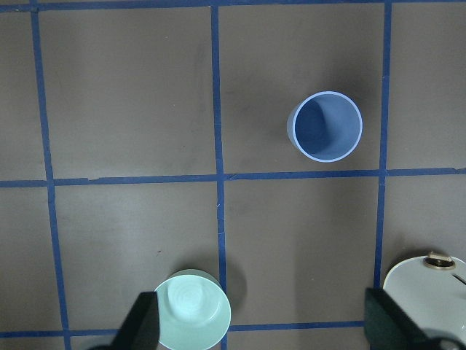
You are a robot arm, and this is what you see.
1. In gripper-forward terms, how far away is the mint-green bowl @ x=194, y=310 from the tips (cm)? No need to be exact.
34 cm forward.
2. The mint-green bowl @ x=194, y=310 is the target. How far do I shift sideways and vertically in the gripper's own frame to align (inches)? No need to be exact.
Move 3 in left and 7 in down.
